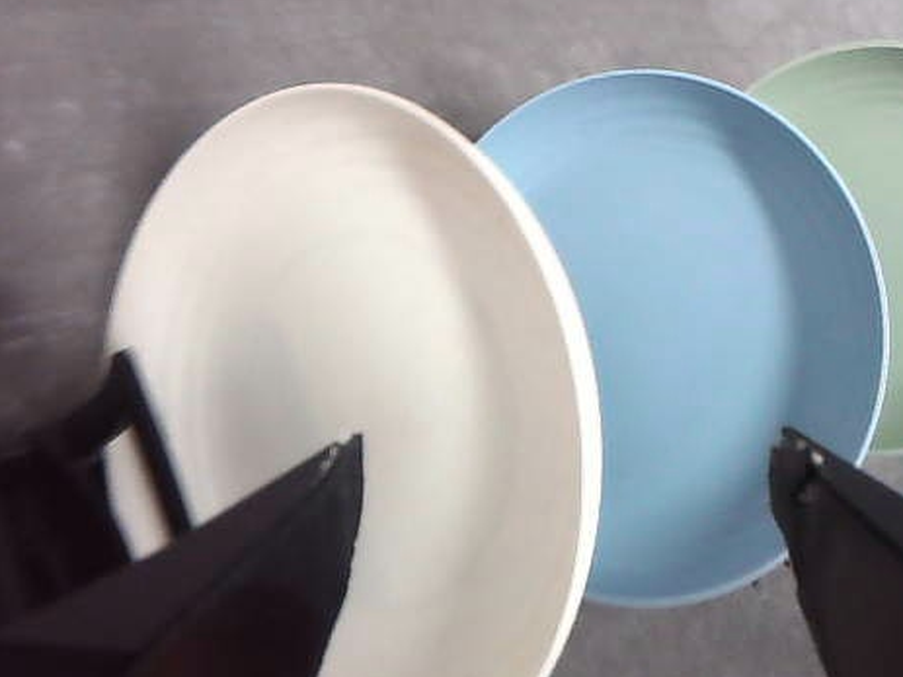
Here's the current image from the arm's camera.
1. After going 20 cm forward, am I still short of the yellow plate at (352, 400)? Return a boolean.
false
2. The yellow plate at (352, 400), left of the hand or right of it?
Left, no doubt.
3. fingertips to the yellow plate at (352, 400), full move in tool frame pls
It's 7.1 cm left, 6.6 cm down and 14.2 cm forward.
